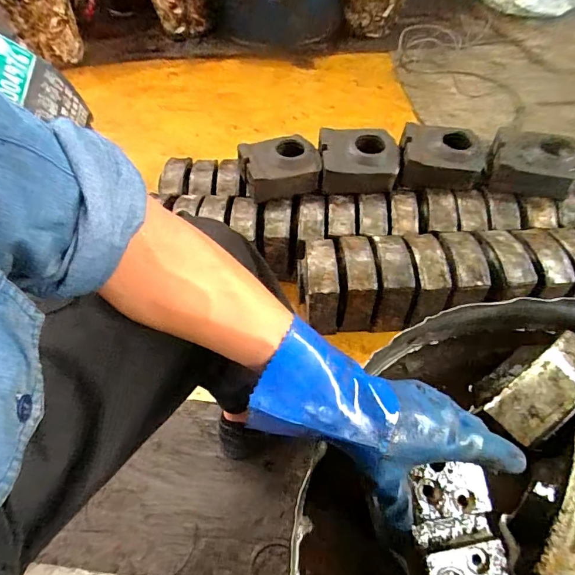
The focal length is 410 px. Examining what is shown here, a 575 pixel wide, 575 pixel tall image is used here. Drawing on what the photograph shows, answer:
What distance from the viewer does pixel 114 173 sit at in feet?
0.956

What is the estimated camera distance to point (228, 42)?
2099 millimetres

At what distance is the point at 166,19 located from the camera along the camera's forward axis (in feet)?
6.929

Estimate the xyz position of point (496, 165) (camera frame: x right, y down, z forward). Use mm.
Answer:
(493, -288, 1029)

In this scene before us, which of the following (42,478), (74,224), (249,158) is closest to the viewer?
(74,224)

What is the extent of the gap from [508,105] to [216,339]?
175.2cm

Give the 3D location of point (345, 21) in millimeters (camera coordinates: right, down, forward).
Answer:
(268, -1255, 2049)

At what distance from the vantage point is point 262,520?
0.709 meters

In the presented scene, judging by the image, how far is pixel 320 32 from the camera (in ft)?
6.486

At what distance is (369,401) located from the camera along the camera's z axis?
1.133ft

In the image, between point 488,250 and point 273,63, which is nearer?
point 488,250

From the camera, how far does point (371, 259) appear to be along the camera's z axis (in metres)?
0.908

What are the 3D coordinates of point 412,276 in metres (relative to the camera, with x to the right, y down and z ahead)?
(0.258, -0.021, 0.880)

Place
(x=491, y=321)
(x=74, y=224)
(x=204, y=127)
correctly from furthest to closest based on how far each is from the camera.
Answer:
(x=204, y=127), (x=491, y=321), (x=74, y=224)

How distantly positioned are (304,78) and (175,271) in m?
1.807

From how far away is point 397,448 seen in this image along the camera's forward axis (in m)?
0.345

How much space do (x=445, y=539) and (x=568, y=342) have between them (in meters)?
0.270

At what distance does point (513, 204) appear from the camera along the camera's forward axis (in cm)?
100.8

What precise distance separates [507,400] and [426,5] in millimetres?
2174

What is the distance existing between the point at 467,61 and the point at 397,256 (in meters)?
1.492

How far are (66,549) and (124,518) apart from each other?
0.346 feet

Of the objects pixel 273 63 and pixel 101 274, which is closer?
pixel 101 274

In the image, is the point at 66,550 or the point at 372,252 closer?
the point at 66,550
